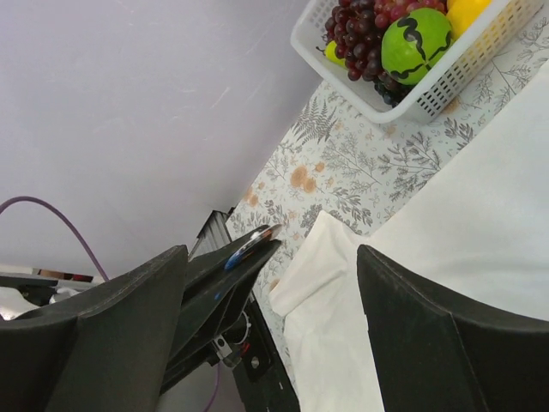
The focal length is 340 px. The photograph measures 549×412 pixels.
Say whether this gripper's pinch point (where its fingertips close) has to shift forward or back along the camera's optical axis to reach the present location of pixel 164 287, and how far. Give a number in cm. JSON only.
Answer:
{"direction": "back", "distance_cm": 3.2}

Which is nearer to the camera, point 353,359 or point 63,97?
point 353,359

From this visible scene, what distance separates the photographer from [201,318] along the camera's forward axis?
0.633ft

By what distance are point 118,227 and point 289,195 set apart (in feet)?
1.387

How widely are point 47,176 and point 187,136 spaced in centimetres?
28.5

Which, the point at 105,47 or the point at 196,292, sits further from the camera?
the point at 105,47

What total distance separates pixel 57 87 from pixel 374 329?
663 millimetres

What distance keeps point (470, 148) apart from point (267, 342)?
0.448 metres

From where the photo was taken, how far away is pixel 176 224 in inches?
33.52

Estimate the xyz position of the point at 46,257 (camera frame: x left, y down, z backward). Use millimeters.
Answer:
(527, 111, -770)

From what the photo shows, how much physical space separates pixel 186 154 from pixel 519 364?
0.744m

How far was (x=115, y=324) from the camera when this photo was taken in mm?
82

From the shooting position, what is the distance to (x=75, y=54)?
55.7 centimetres

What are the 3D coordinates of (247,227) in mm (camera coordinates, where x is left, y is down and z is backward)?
(61, 40, -750)

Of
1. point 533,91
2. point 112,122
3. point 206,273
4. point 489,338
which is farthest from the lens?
point 112,122

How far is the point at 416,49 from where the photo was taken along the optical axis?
36.6 cm

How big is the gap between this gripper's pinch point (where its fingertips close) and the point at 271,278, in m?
0.507

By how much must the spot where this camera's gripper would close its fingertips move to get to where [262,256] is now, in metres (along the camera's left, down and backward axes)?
(0.006, 0.009, -0.059)

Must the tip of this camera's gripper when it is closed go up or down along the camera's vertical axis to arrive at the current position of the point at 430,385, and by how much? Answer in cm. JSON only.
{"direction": "down", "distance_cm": 2.2}

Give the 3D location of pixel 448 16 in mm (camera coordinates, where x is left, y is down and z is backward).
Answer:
(-201, -224, -387)

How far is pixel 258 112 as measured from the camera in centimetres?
74.5

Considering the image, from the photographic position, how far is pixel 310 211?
0.612 meters

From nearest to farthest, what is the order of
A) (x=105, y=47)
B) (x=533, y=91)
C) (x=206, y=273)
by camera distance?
(x=206, y=273) < (x=533, y=91) < (x=105, y=47)

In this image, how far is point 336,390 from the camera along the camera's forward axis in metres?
0.470

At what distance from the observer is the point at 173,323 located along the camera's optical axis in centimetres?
12.8

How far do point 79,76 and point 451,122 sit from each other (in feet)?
1.976

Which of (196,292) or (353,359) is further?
(353,359)
